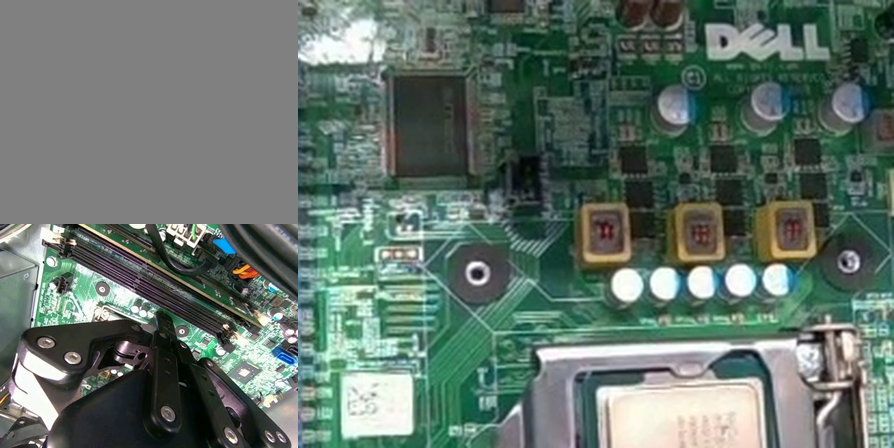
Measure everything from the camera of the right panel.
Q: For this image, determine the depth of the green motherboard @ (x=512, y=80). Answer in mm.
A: Around 171 mm.
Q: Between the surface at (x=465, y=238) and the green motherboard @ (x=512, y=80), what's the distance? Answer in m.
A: roughly 0.033 m
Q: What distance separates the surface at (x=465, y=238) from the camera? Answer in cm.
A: Roughly 16.4 cm from the viewpoint.
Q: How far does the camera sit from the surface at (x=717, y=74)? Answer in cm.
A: About 17.8 cm.
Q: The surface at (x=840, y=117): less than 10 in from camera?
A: Yep
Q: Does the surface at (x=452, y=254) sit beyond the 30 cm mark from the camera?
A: Nope
